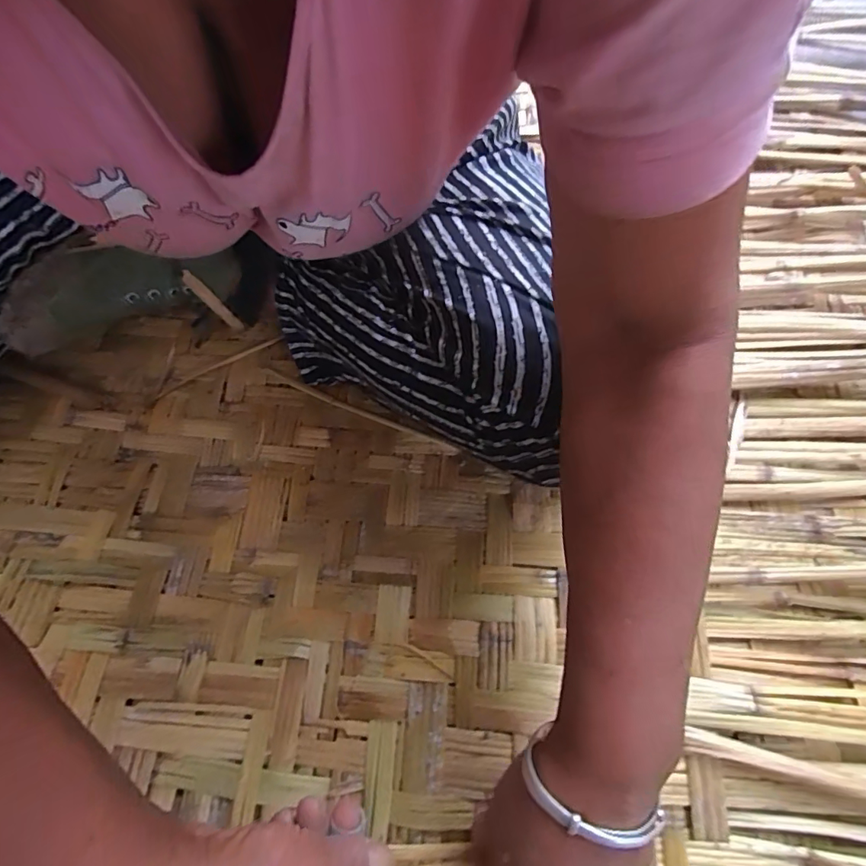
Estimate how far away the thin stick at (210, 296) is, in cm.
42.4
